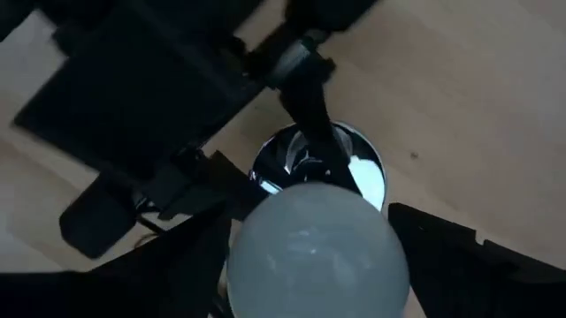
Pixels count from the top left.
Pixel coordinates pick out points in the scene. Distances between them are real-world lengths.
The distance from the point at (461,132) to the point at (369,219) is 14.7cm.
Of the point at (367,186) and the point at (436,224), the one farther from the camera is the point at (367,186).
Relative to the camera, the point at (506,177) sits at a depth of 19.5cm.
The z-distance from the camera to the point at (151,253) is 6.5cm.
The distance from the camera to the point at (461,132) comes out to 19.5cm.
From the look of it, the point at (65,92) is 6.9cm from the camera.
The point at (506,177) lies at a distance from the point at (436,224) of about 15.6cm.
